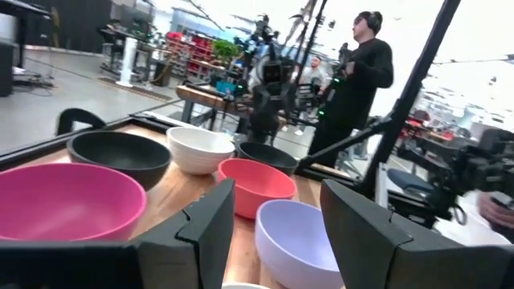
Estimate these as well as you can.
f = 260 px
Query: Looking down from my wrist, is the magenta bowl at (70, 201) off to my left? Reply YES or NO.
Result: YES
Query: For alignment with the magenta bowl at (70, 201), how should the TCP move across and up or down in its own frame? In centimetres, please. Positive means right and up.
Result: (-23.7, -11.2)
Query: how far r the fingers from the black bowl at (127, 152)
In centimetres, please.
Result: 45.0
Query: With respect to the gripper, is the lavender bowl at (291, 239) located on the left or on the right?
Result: right
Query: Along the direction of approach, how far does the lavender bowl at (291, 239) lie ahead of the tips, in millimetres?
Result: 231
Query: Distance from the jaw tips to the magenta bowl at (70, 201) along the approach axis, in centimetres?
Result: 17.0
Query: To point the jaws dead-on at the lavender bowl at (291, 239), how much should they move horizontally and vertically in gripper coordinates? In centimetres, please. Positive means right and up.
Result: (4.0, -21.6)
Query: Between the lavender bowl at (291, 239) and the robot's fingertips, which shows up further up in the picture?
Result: the robot's fingertips
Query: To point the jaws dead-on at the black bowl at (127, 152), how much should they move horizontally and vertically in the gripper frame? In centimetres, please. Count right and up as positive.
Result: (-25.6, -11.9)
